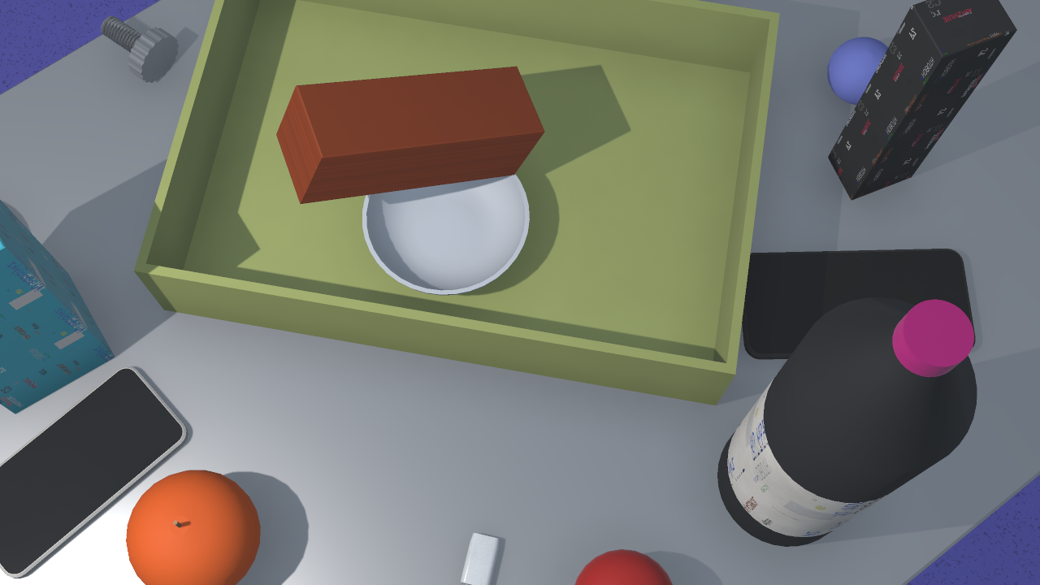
From the camera's viewpoint, the closer of the box at pixel 918,90 and the bolt at pixel 143,49 is the box.
From the camera's viewpoint, the closer of the bottle at pixel 851,418 and the bowl at pixel 448,233 is the bottle.
From the camera's viewpoint, the closer of point 69,569 and point 83,62 is point 69,569.
